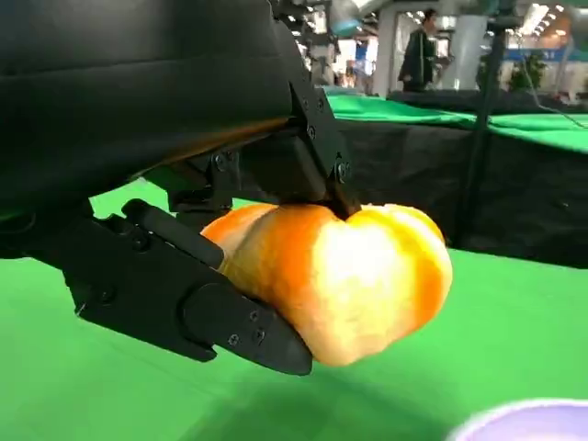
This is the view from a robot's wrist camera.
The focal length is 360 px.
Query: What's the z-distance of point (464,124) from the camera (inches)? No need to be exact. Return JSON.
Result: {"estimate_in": 27}
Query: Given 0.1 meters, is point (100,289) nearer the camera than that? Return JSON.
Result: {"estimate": true}
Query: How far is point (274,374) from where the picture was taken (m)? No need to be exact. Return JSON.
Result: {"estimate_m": 0.23}
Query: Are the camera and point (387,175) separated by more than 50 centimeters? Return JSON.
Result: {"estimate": true}
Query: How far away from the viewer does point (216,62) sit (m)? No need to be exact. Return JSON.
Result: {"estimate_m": 0.07}
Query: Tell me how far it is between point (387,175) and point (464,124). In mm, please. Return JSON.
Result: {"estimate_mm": 178}
